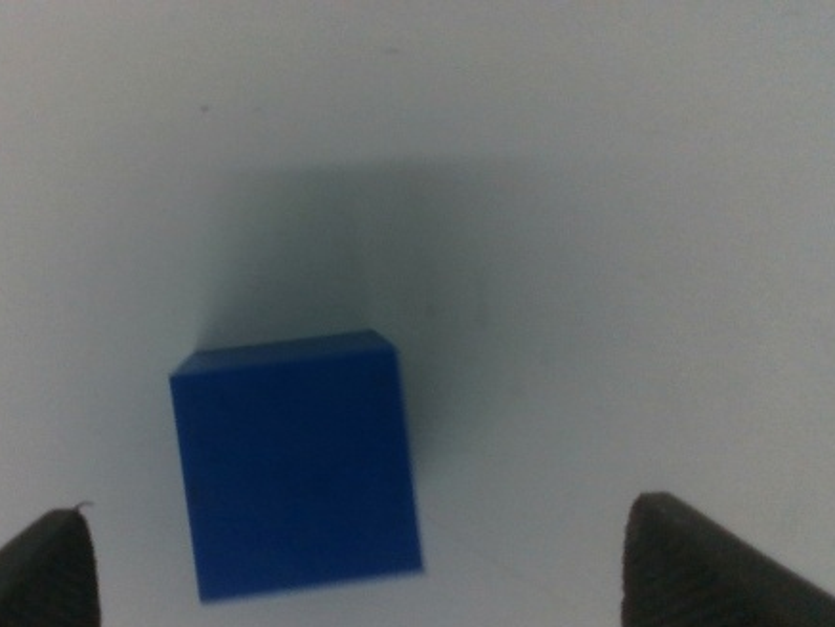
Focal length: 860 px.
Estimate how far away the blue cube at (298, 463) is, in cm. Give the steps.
Actual span: about 4.7 cm
Edge pixels: (184, 480), (408, 448)
Span in pixels = sqrt((408 - 184)^2 + (480 - 448)^2) = 226 px
Depth = focal length * actual span / span in pixels = 860 * 4.7 / 226 = 17.9 cm
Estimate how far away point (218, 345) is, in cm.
22.9
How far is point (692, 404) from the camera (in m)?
0.241
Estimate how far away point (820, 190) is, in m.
0.238
